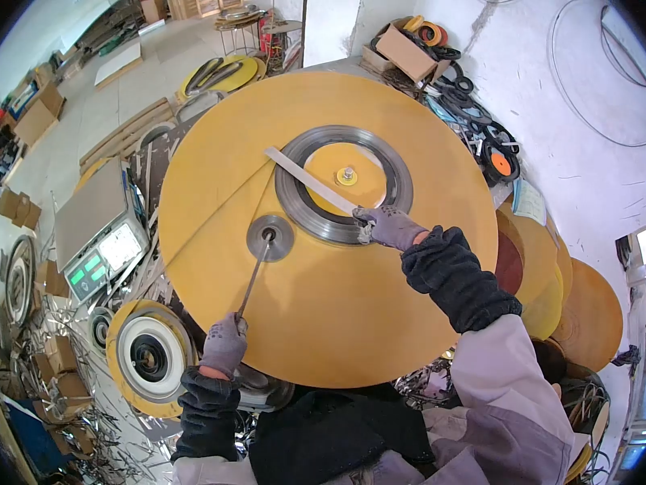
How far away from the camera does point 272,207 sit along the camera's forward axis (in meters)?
0.561

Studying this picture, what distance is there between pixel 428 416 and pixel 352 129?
65.2 centimetres

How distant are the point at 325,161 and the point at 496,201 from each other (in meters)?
0.646

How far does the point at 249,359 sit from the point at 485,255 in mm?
686

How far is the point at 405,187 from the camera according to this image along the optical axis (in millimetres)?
611

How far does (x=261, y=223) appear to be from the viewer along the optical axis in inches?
20.88

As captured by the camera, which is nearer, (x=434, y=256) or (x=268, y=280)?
(x=434, y=256)

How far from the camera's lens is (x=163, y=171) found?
645mm

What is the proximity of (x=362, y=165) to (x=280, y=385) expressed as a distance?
571 millimetres

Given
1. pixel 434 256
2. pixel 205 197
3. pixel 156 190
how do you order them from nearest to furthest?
1. pixel 434 256
2. pixel 205 197
3. pixel 156 190

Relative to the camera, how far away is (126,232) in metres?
0.513

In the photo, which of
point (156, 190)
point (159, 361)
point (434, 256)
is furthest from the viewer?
point (156, 190)

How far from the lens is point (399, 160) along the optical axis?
2.039 feet

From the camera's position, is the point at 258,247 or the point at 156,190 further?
the point at 156,190

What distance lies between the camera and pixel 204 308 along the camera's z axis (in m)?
0.496

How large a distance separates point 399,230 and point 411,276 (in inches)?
3.20

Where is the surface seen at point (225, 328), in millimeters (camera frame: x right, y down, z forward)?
(-166, 146, 383)

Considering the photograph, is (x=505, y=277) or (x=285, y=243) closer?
(x=285, y=243)

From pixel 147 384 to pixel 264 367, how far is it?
30.7 centimetres

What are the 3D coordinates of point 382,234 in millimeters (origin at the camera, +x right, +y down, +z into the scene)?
(106, -15, 434)

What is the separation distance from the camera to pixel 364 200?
57.2cm

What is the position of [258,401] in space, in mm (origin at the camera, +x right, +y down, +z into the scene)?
(-148, 363, 474)

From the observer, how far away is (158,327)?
0.461 m
